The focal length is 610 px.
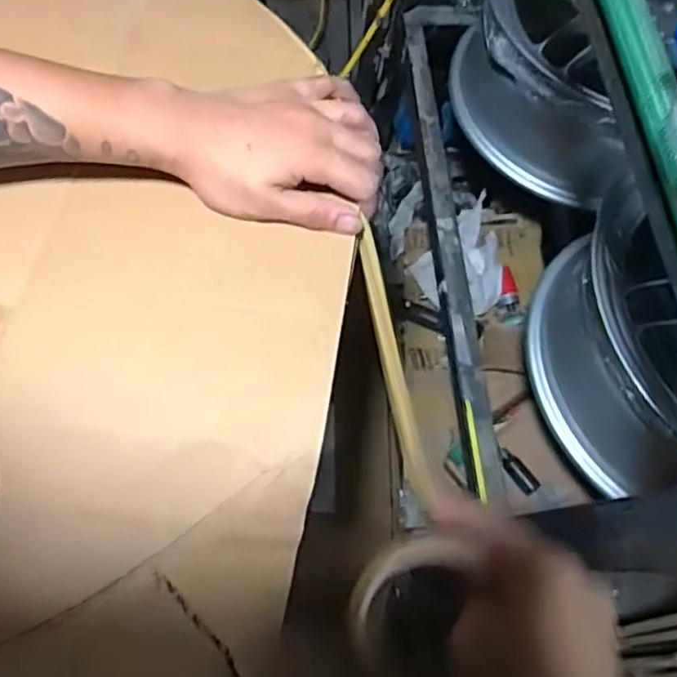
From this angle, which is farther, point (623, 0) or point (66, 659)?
point (623, 0)

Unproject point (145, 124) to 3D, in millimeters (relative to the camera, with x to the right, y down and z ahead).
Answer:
(-116, -129, 347)

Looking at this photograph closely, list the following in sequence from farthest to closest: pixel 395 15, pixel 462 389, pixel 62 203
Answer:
pixel 395 15
pixel 462 389
pixel 62 203

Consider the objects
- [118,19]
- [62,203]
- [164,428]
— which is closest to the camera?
[164,428]

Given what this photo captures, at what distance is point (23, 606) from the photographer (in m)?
0.303

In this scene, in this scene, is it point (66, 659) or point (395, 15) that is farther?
point (395, 15)

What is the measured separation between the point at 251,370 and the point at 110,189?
16.1 cm

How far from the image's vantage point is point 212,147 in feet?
1.177

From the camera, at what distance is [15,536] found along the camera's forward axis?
0.317m

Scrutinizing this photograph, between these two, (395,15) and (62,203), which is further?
(395,15)

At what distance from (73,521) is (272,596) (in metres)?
0.110

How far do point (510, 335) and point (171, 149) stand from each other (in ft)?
3.070

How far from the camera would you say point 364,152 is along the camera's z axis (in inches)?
15.51

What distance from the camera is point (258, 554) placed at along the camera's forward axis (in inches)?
13.19

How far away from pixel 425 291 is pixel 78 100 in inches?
38.21

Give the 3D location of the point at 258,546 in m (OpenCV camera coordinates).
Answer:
(-0.043, 0.106, 0.335)

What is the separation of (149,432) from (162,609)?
8.8 cm

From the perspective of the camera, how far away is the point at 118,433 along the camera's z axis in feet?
1.135

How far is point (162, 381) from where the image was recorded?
36.2cm

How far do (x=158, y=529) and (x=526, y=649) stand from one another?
6.99 inches

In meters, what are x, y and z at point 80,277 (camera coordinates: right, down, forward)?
(-0.165, -0.040, 0.380)

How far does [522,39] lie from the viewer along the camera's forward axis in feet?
2.617

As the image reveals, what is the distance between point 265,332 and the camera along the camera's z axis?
377 mm
